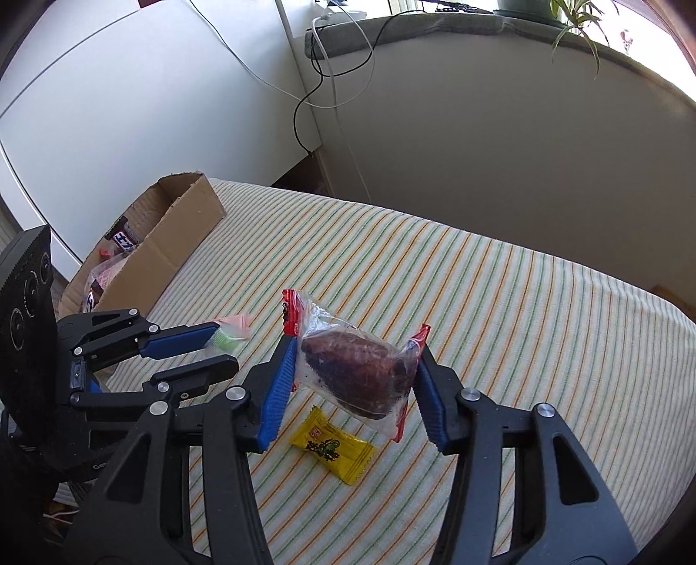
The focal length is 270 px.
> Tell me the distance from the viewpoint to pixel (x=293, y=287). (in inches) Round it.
8
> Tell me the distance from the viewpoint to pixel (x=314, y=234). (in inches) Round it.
10
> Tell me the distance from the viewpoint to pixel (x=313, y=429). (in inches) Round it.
5
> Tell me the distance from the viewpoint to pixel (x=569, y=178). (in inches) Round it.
13
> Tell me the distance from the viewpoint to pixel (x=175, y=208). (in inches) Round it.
9
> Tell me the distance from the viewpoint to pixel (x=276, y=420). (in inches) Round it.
3
